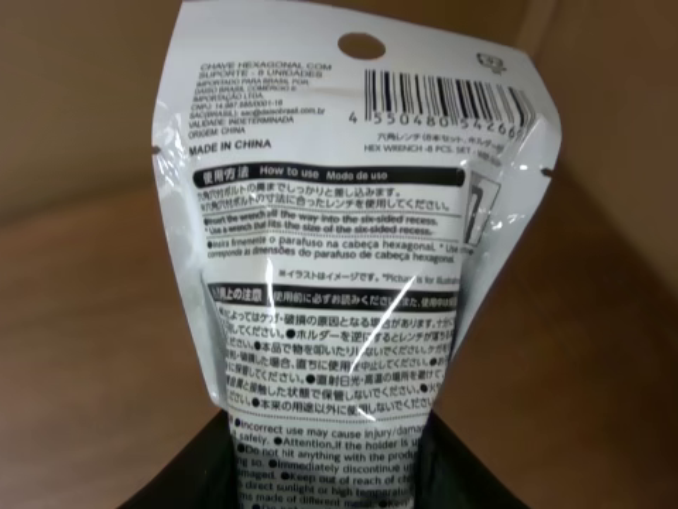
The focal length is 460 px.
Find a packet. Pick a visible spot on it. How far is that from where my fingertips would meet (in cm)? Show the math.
Where the fingertips would meet: at (326, 422), depth: about 9.5 cm
Packet: at (352, 181), depth: about 7.5 cm
Forward = object depth - fingertip depth = 7.5 - 9.5 = -2.0 cm
Right of the fingertips: about 0.4 cm
Down from the fingertips: about -4.7 cm
Distance = sqrt(forward^2 + right^2 + down^2) = sqrt((-2.0)^2 + 0.4^2 + (-4.7)^2) = 5.1 cm
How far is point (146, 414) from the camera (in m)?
0.333
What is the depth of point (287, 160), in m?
0.076
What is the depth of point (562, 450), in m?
0.321
